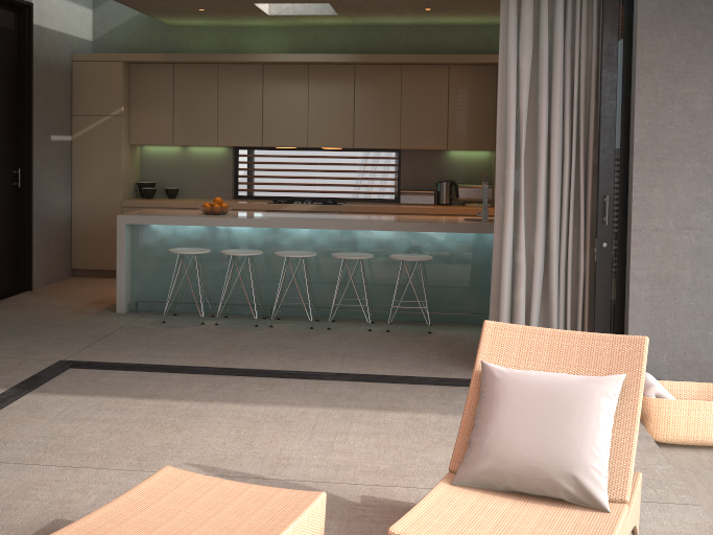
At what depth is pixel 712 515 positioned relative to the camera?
182 inches

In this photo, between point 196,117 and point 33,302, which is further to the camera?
point 196,117

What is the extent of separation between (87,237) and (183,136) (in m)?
1.60

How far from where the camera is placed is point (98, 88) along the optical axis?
405 inches

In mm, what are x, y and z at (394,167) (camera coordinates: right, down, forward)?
(443, -1179, 10857)

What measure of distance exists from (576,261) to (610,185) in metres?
0.62

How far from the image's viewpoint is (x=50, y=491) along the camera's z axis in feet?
14.0

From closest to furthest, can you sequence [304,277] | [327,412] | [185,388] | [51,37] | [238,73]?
[327,412] < [185,388] < [304,277] < [51,37] < [238,73]

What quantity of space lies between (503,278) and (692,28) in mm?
1995

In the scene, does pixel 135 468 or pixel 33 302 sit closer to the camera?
pixel 135 468

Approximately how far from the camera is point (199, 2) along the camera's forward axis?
8856mm

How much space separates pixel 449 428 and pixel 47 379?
269cm

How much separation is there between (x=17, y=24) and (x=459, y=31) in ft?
15.9

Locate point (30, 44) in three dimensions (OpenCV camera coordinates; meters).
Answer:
(-3.35, -2.28, 9.22)

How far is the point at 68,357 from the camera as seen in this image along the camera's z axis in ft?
22.0

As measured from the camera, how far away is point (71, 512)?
4.04 metres

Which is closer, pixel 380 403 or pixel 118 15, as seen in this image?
pixel 380 403

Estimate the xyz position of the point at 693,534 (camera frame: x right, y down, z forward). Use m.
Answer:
(1.40, 1.10, 4.00)

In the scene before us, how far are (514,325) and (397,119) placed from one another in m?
6.43

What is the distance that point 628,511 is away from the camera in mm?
3601

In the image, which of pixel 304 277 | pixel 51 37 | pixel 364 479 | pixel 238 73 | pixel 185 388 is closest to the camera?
pixel 364 479

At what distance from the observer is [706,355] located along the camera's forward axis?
5890 millimetres

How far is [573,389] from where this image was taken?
373 cm
